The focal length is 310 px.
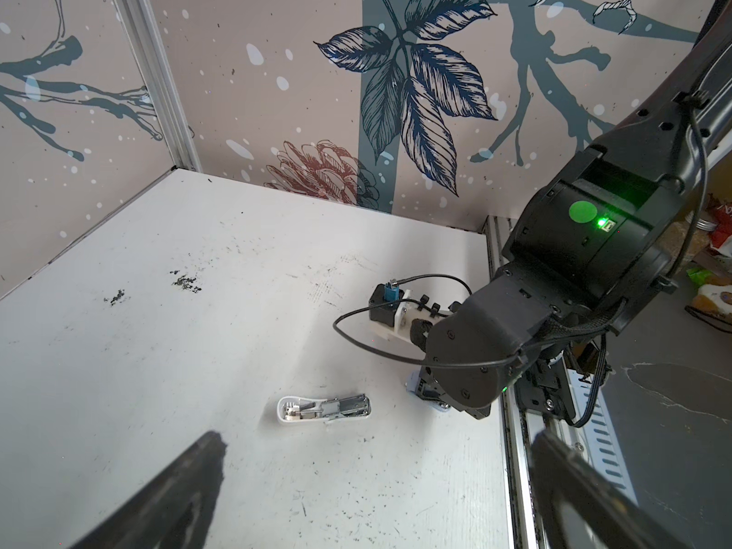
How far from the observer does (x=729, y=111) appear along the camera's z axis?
0.176 metres

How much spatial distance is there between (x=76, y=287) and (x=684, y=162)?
2.284 feet

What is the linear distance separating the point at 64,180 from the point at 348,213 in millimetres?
486

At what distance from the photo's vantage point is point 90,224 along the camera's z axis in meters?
0.587

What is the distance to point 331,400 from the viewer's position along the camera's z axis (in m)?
0.372

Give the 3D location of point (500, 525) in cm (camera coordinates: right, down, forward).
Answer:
(13.9, 24.0, 31.8)

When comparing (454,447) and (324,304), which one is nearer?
(454,447)

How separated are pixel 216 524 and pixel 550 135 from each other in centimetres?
70.0

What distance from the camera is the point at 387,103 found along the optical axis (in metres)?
0.560

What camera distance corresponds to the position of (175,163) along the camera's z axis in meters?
0.744

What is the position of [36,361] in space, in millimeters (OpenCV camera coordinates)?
(-409, 100, 400)

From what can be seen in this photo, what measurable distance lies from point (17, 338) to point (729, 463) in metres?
0.907

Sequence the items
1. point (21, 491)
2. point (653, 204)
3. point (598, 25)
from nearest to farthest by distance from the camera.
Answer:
point (653, 204), point (21, 491), point (598, 25)

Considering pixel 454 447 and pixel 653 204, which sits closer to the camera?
pixel 653 204

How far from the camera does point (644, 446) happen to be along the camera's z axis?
37.3 centimetres

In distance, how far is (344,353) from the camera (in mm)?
435

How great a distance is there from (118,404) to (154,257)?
0.778ft

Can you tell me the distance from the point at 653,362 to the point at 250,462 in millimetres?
572

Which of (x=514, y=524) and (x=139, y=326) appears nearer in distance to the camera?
(x=514, y=524)

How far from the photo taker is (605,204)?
18.8 cm

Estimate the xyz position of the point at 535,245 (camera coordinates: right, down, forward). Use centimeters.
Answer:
(12.2, -1.9, 21.8)

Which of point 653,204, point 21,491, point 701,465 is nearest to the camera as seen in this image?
point 653,204

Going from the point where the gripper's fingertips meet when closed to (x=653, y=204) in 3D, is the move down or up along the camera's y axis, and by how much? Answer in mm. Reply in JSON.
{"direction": "up", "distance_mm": 88}

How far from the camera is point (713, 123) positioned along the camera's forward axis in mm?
178

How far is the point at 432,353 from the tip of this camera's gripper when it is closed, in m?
0.136

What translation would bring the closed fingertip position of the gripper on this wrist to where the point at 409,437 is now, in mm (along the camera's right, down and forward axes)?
(49, 131, 272)

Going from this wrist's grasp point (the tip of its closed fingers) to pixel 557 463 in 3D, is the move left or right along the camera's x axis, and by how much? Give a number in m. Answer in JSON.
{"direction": "right", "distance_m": 0.048}
